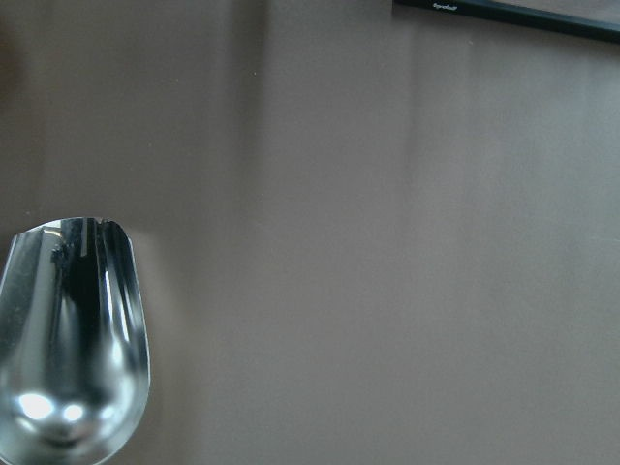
Guess how far point 497,23 is from the lens. Give it in metres.
Answer:
0.305
What distance is point 64,292 from the camera at (metres)?
Answer:
0.267
How far from the camera would you say point 419,381 is (metres)?
Answer:
0.310
I need the actual distance from point 419,381 to point 64,292, not the on-screen one. Give it in metres.
Answer:
0.236
What depth would a depth sensor at the camera report for point 141,257 (metres)?
Answer:
0.291
Point 141,257 and point 283,394: distance (metres)?
Answer:
0.131
how far away is point 471,418 from the camera in this shot
Give it in metres.
Answer:
0.314
